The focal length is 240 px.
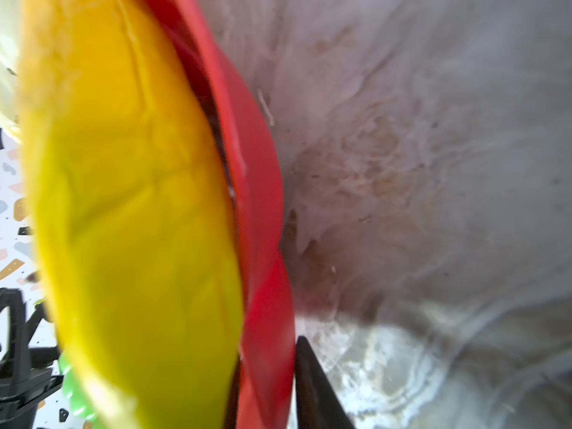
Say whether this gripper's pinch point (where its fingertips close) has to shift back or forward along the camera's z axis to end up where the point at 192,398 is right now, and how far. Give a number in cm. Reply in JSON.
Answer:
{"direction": "back", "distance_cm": 3.7}

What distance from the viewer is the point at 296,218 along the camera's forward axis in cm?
11.7

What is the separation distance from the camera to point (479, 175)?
6.7 centimetres

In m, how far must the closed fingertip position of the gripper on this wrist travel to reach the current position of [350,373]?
0.046

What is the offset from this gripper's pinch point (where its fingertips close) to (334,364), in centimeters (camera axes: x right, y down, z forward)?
(3.1, 1.9, 2.7)

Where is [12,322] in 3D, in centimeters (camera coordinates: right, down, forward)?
(-25.9, 9.5, 20.6)

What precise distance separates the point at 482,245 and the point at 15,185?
0.810 m

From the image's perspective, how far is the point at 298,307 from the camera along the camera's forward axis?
0.432 feet

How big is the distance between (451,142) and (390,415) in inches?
4.06

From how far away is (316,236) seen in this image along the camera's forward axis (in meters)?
0.111

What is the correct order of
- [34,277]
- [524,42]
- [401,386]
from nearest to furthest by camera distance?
[524,42] → [401,386] → [34,277]

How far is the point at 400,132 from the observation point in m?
0.077

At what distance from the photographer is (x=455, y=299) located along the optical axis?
0.254ft

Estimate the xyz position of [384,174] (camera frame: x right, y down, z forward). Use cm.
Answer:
(3.2, -1.2, 8.4)

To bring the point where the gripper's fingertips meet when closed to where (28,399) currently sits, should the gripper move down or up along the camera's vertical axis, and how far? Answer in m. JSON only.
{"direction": "down", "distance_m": 0.115}

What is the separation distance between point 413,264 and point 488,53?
5.6 centimetres

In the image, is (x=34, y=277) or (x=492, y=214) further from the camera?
(x=34, y=277)

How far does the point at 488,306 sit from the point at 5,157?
0.836 metres

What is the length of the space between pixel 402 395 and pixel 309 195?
0.271 ft

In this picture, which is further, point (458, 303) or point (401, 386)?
point (401, 386)

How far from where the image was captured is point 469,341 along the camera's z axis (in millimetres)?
78

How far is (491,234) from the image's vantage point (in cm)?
6.8

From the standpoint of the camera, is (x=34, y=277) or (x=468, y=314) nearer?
(x=468, y=314)

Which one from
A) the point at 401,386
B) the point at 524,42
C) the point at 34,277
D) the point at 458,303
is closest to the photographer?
the point at 524,42

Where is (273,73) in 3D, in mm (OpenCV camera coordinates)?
(-6, -59, 107)

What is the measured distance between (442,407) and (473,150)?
0.267ft

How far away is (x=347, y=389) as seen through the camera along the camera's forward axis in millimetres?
120
